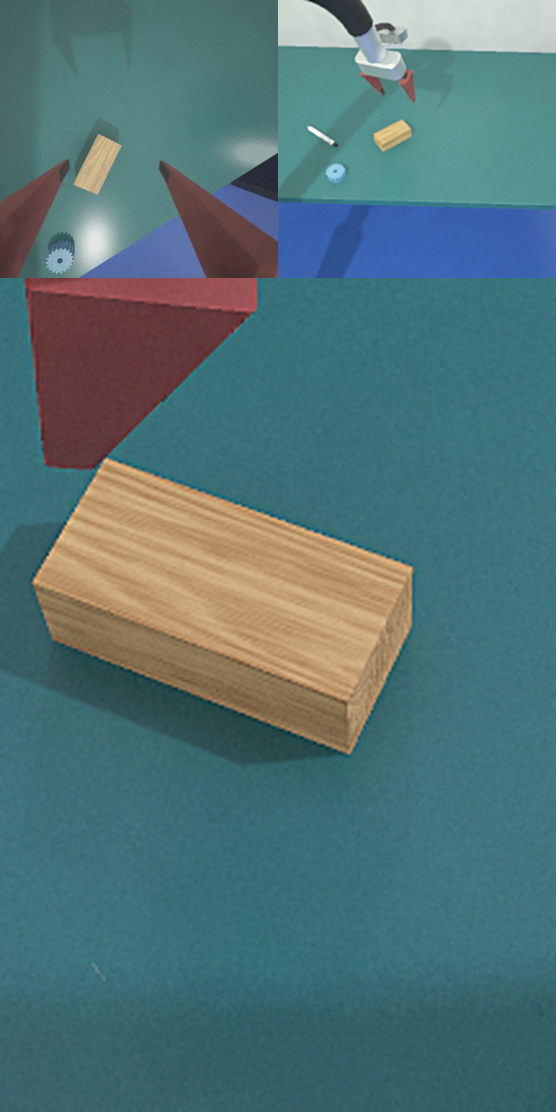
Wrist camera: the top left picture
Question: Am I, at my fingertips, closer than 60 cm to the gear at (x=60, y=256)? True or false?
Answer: true

